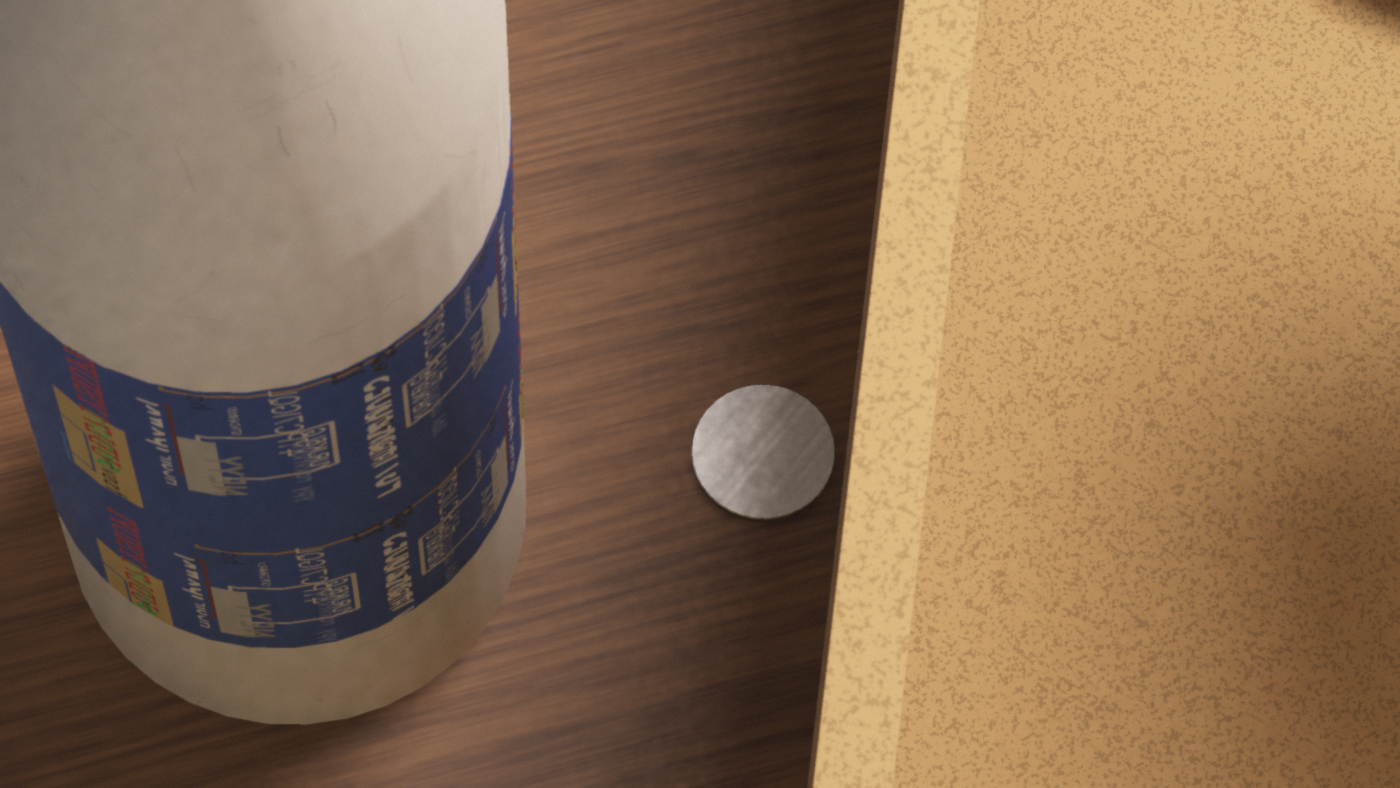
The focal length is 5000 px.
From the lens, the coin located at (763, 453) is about 32.6in away.
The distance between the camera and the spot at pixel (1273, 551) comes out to 32.4in.
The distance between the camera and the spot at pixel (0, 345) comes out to 32.9in.
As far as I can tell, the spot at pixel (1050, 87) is 33.6in from the camera.
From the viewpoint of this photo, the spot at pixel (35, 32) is 24.4in away.
